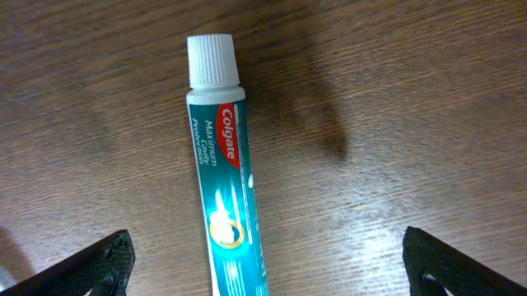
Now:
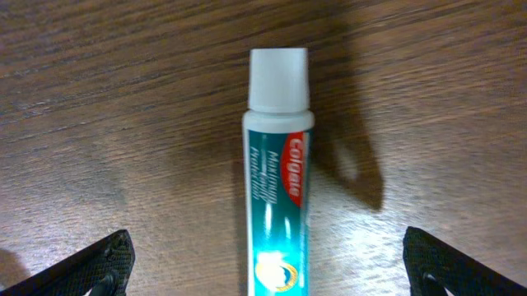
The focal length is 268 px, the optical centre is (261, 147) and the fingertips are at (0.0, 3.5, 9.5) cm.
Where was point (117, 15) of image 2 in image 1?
[81, 15]
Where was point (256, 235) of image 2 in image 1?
[205, 197]
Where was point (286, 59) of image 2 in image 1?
[214, 43]
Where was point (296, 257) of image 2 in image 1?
[241, 215]
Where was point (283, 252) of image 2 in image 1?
[228, 210]
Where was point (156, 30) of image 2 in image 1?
[114, 27]
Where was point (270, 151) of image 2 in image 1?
[206, 120]
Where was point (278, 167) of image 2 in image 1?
[214, 133]
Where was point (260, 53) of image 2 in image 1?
[194, 40]
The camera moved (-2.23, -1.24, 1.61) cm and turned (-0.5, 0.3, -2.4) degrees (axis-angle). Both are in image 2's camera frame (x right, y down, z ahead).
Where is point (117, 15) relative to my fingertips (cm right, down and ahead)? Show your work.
Same point in image 1: (81, 15)
Lens distortion: small
Corrected for the turn = (81, 15) rotated by (0.5, -0.3, 2.4) degrees = (84, 4)
Shift in x = 84 - 117 = -33 px
Pixels from centre = 84 - 261 = -177 px
Depth = (focal length * move right - pixels from centre * move ahead) / shift = (268 * (-2.23) - (-177) * 1.61) / (-33) = (-597.64 - (-284.97)) / (-33) = -312.67 / (-33) = 9.5 cm
Right of the camera = (x - centre x) * depth / focal length = (117 - 261) * 9.5 / 268 = -5.1 cm
Down from the camera = (y - centre y) * depth / focal length = (15 - 147) * 9.5 / 268 = -4.7 cm
Offset = (right, down, depth) - fingertips = (-5.1, -4.7, 9.5) - (0.0, 3.5, 9.5) = (-5.1, -8.2, 0.0) cm
Would closing now pinch that exact spot? no
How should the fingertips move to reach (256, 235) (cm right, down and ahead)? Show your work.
Same point in image 1: (205, 197)
Lens distortion: small
Corrected for the turn = (205, 197) rotated by (0.5, -0.3, 2.4) degrees = (202, 192)
Shift in x = 202 - 256 = -54 px
Pixels from centre = 202 - 261 = -59 px
Depth = (focal length * move right - pixels from centre * move ahead) / shift = (268 * (-2.23) - (-59) * 1.61) / (-54) = (-597.64 - (-94.99)) / (-54) = -502.65 / (-54) = 9.3 cm
Right of the camera = (x - centre x) * depth / focal length = (256 - 261) * 9.3 / 268 = -0.2 cm
Down from the camera = (y - centre y) * depth / focal length = (235 - 147) * 9.3 / 268 = 3.1 cm
Offset = (right, down, depth) - fingertips = (-0.2, 3.1, 9.3) - (0.0, 3.5, 9.5) = (-0.2, -0.4, -0.2) cm
Would closing now pinch that exact spot? yes
